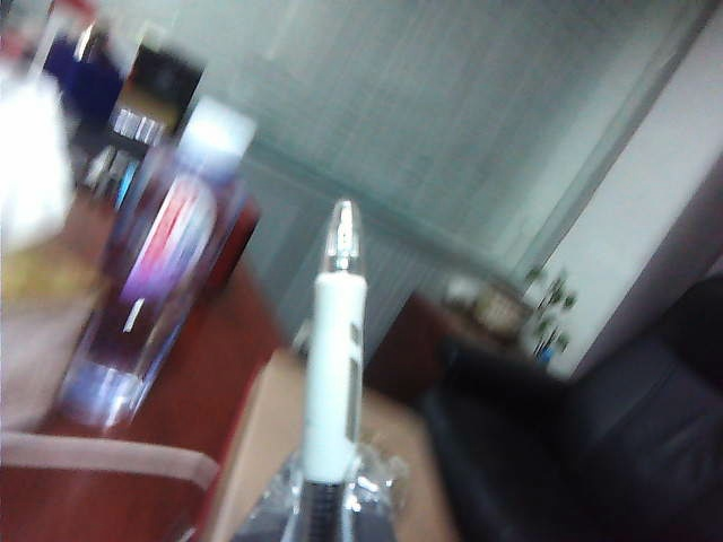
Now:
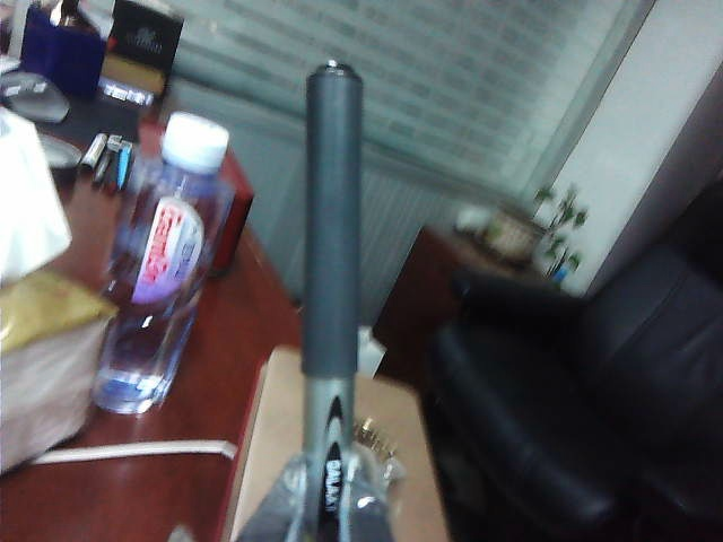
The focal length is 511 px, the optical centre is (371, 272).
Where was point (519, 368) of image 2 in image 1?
[500, 447]
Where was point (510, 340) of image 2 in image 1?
[492, 417]
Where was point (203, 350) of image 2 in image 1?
[186, 364]
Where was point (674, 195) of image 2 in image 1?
[662, 290]
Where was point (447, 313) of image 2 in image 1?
[430, 383]
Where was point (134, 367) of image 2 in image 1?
[113, 362]
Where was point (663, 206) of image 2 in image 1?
[651, 298]
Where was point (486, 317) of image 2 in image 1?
[470, 390]
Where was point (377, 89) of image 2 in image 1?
[383, 156]
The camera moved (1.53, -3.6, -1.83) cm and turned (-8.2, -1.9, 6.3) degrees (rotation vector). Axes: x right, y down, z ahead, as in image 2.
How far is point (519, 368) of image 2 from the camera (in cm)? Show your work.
In image 1: (500, 447)
Lens distortion: small
With the camera's turn undone = (500, 447) rotated by (8.2, 1.9, -6.3) degrees = (527, 354)
Parallax in y = 354 - 368 = -14 px
Pixels from centre = 354 - 272 = 82 px
Depth = (focal length * move down - pixels from centre * move ahead) / parallax = (511 * (-3.6) - 82 * (-1.83)) / (-14) = (-1839.6 - (-150.06)) / (-14) = -1689.54 / (-14) = 120.7 cm
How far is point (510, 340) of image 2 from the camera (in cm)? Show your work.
In image 1: (492, 417)
Lens distortion: small
With the camera's turn undone = (492, 417) rotated by (8.2, 1.9, -6.3) degrees = (517, 327)
Parallax in y = 327 - 340 = -13 px
Pixels from centre = 327 - 272 = 55 px
Depth = (focal length * move down - pixels from centre * move ahead) / parallax = (511 * (-3.6) - 55 * (-1.83)) / (-13) = (-1839.6 - (-100.65)) / (-13) = -1738.95 / (-13) = 133.8 cm
